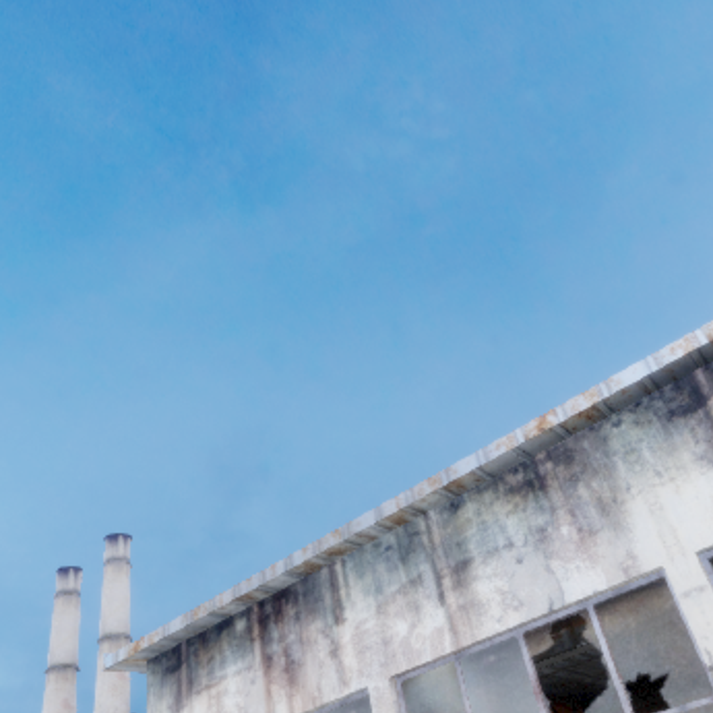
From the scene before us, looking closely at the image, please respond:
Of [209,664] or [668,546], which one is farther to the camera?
[209,664]

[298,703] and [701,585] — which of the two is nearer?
[701,585]

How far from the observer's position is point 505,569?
7593 millimetres

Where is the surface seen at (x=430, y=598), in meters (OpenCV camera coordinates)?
(0.97, 3.16, 8.10)

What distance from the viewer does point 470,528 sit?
26.8ft

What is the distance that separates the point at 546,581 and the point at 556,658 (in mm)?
3376

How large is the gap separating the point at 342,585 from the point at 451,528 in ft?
6.43

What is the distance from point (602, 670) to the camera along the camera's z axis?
1967 centimetres

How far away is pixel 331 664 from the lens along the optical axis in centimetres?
866

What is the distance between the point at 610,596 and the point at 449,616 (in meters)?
2.03

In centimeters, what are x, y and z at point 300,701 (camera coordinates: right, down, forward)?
(-77, 487, 873)

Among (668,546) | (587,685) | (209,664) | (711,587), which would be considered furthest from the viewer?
(587,685)

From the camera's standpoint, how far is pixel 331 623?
898 centimetres

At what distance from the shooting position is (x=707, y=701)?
5726mm

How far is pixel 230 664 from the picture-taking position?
9943 millimetres

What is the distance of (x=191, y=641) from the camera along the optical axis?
10768mm

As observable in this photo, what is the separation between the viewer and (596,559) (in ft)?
22.7

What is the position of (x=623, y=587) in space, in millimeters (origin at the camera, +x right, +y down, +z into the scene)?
(2932, 2573, 6739)

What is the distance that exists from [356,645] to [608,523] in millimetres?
3812

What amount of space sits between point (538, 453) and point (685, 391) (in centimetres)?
185

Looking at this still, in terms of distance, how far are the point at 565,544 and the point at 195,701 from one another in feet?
21.8

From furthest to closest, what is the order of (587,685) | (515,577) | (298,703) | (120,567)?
1. (120,567)
2. (587,685)
3. (298,703)
4. (515,577)

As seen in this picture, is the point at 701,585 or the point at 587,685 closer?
the point at 701,585
